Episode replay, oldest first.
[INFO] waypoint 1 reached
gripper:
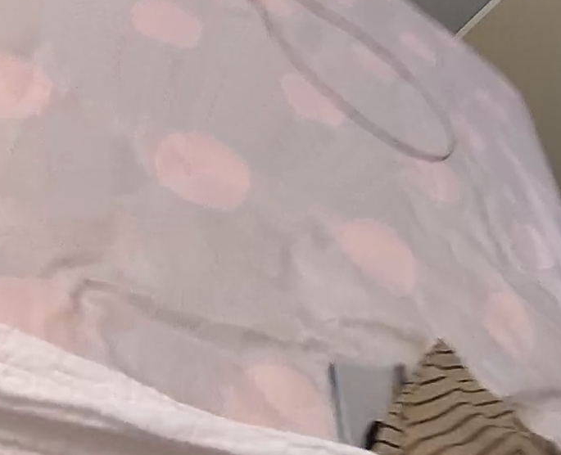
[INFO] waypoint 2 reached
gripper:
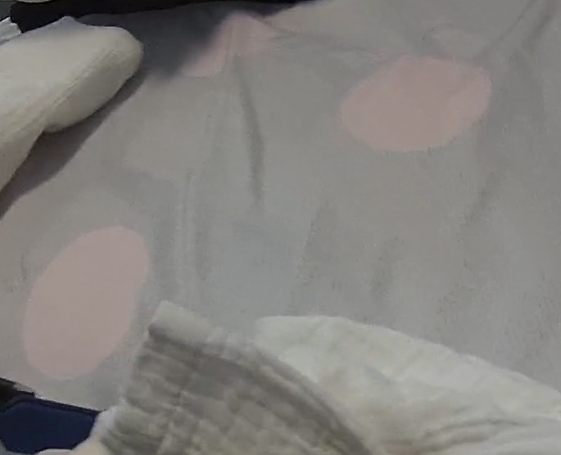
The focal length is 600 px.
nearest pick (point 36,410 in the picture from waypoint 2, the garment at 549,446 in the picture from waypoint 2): garment at 549,446 in the picture from waypoint 2
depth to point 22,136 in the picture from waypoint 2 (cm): 32.1
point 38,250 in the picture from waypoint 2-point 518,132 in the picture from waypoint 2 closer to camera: point 518,132 in the picture from waypoint 2
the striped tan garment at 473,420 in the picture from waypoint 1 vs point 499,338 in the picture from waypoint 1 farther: point 499,338 in the picture from waypoint 1
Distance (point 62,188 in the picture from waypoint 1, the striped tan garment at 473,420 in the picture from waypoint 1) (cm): 29.0
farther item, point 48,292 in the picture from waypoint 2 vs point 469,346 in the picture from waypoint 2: point 48,292 in the picture from waypoint 2
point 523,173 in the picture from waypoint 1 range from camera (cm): 78.8
